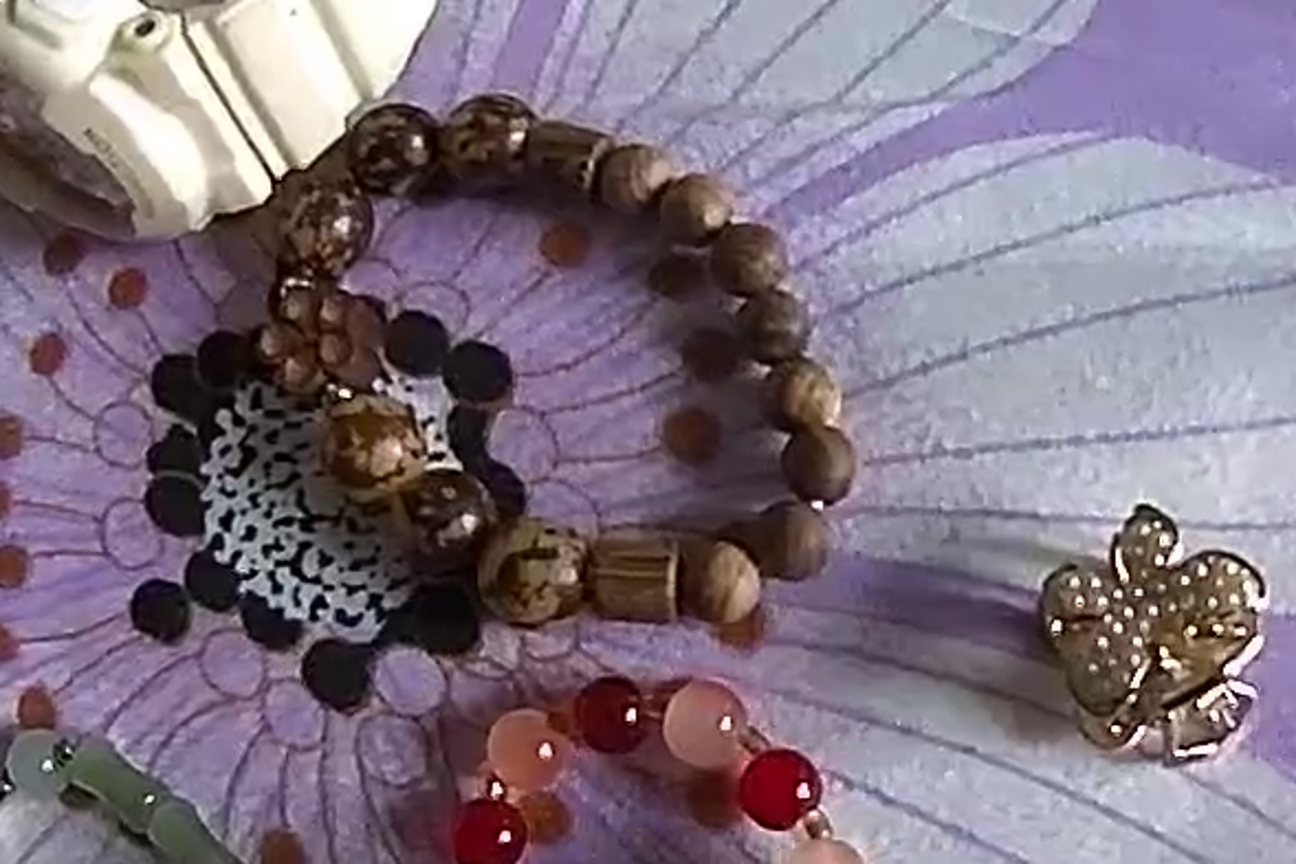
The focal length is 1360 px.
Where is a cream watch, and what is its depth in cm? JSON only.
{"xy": [113, 115], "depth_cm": 11.7}
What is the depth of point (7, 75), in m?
0.113
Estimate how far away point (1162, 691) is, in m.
0.124
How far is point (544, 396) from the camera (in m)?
0.143
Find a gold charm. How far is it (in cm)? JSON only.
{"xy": [1151, 640], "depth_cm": 12.4}
